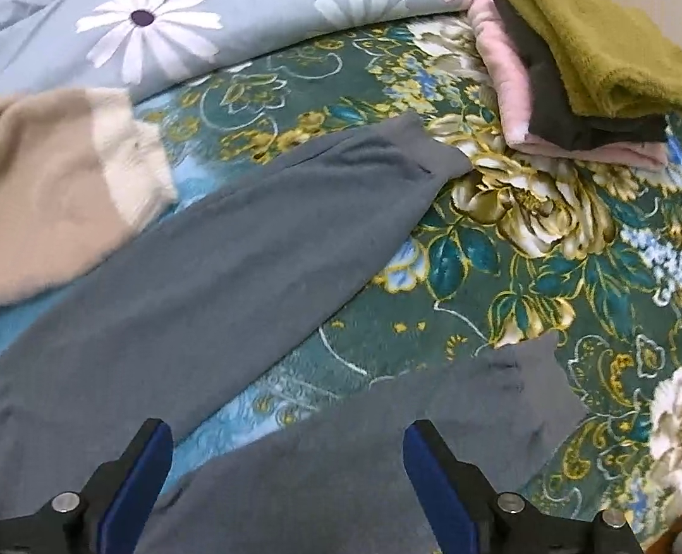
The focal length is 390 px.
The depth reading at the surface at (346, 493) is 32.1 cm.
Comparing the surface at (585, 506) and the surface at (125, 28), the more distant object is the surface at (125, 28).
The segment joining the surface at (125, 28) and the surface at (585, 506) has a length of 79.9 cm.
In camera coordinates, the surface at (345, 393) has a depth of 35.3 cm.
